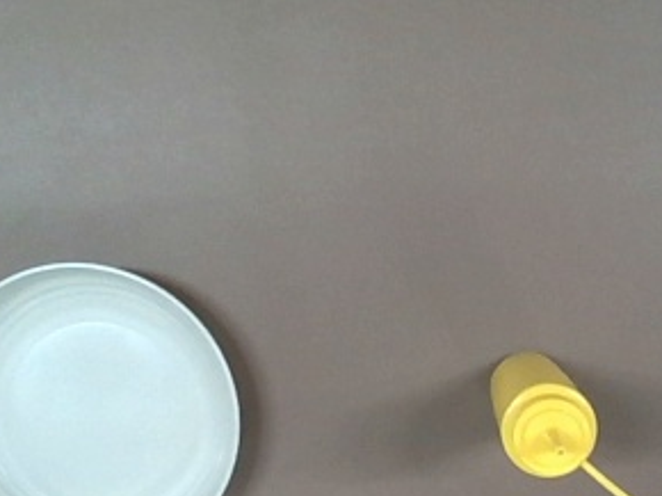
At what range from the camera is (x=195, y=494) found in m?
0.573

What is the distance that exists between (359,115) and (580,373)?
21.5 centimetres

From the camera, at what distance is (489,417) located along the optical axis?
1.836ft

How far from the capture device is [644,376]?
546 mm

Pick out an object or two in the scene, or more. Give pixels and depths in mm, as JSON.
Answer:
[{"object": "yellow bottle", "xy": [544, 414], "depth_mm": 419}, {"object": "beige plate", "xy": [85, 414], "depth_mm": 593}]

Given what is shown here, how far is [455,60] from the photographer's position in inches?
22.00

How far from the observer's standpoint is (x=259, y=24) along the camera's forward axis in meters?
0.576

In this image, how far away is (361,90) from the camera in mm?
567

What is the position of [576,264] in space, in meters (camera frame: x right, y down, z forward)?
(0.155, 0.010, 0.550)

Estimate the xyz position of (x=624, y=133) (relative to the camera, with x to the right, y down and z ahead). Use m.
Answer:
(0.182, -0.071, 0.545)

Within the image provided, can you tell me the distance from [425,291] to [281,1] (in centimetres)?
19.9

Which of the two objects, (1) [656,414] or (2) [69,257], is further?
(2) [69,257]

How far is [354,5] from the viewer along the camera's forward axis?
1.860 ft

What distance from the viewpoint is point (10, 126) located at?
60.0 cm

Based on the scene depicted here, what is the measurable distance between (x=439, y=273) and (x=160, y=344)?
0.185 m

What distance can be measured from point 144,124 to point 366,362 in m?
0.204
